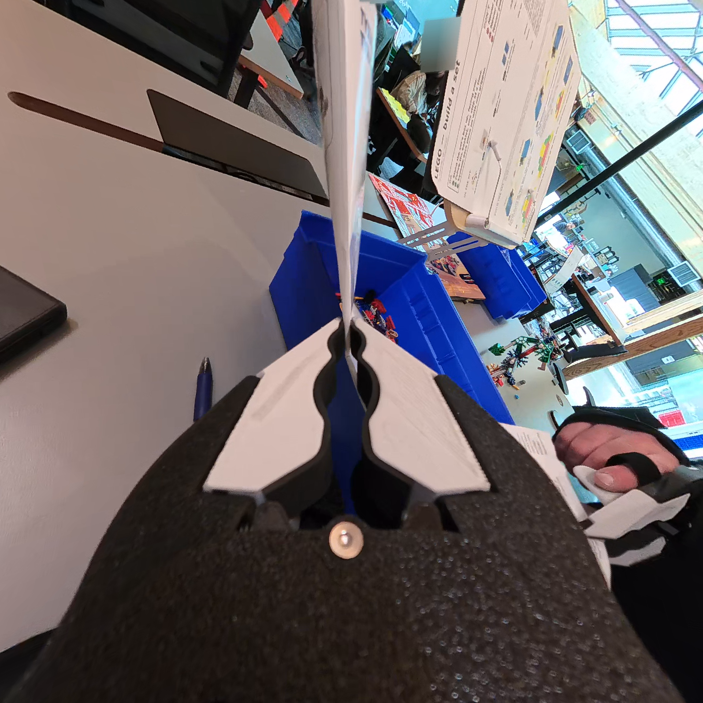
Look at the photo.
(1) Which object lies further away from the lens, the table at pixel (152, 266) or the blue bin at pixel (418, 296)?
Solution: The blue bin is the more distant one.
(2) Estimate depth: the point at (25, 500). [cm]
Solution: Maybe 15.8cm.
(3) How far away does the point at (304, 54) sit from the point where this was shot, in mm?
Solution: I'd say 3426mm.
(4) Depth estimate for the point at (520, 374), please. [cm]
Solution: Roughly 73.4cm from the viewpoint.
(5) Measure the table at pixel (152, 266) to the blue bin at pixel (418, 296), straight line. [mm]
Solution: Around 310mm, point to point.
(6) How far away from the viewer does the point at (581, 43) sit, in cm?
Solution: Roughly 466.7cm.
